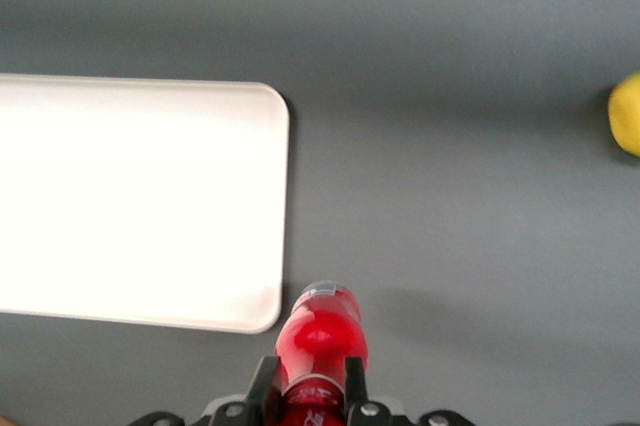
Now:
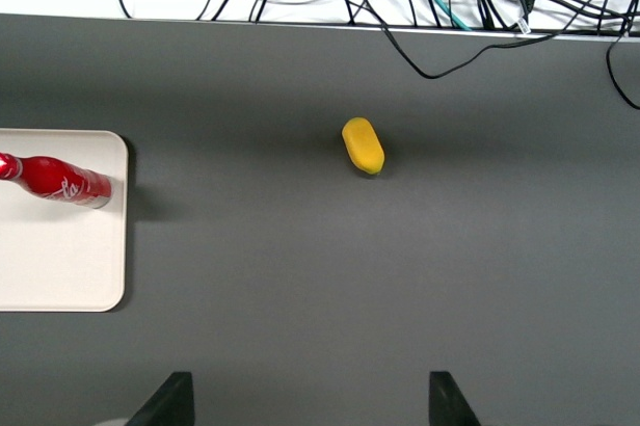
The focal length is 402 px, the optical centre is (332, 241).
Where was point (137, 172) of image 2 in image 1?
[300, 145]
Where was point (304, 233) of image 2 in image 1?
[531, 241]
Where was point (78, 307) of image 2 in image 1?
[220, 322]
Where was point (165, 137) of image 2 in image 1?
[340, 95]
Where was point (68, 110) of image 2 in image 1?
[206, 53]
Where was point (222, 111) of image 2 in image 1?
[425, 57]
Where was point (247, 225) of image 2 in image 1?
[451, 227]
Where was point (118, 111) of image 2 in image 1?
[276, 55]
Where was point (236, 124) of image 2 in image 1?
[443, 77]
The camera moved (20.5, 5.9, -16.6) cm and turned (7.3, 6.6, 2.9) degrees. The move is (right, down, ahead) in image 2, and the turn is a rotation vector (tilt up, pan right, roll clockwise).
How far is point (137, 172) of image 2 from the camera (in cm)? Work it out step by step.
Match in image 1: (300, 145)
Lens distortion: small
With the camera's turn undone = (300, 145) rotated by (-7.3, -6.6, -2.9) degrees = (250, 200)
Parallax in x = 250 - 137 = 113 px
Pixels from centre = 250 - 332 = -82 px
Depth = (focal length · move right - pixels from centre · move ahead) / parallax = (402 · 20.5 - (-82) · (-16.6)) / 113 = (8241 - 1361.2) / 113 = 6879.8 / 113 = 60.9 cm
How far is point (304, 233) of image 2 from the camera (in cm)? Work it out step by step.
Match in image 1: (531, 241)
Lens distortion: small
With the camera's turn undone = (531, 241) rotated by (-7.3, -6.6, -2.9) degrees = (478, 283)
Parallax in x = 478 - 304 = 174 px
Pixels from centre = 478 - 332 = 146 px
Depth = (focal length · move right - pixels from centre · move ahead) / parallax = (402 · 20.5 - 146 · (-16.6)) / 174 = (8241 - (-2423.6)) / 174 = 10664.6 / 174 = 61.3 cm
